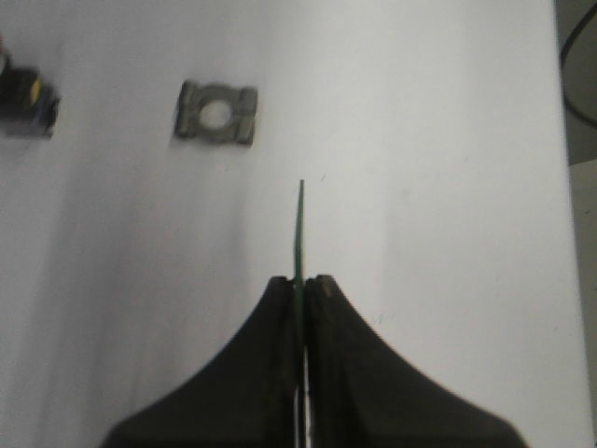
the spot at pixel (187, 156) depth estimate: 31.3 cm
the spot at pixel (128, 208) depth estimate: 30.2 cm
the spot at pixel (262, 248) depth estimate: 29.5 cm
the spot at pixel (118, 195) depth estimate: 30.5 cm
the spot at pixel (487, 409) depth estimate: 26.7 cm
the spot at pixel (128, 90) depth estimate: 32.8 cm
